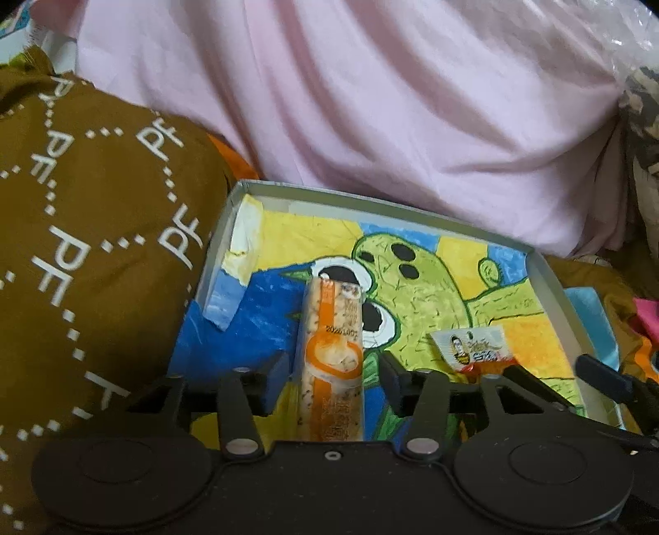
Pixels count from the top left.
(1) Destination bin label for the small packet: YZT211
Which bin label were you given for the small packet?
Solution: The bin label for the small packet is YZT211.
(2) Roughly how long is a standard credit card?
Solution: A standard credit card is about 8.6 centimetres long.
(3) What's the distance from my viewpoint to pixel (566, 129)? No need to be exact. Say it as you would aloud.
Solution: twelve inches
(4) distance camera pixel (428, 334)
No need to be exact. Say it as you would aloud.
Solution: nine inches
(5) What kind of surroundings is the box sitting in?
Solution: It is surrounded by soft fabric, with brown patterned cloth on the left and pale pink cloth behind it.
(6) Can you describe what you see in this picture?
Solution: A black gripper is over a shallow box with a painted green cartoon creature inside, holding an orange and clear snack package and a small packet, with brown and pink fabric around it.
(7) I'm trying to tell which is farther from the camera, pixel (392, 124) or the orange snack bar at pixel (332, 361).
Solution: pixel (392, 124)
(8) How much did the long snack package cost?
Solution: I can't tell its price from the photo.
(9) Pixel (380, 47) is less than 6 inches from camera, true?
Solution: no
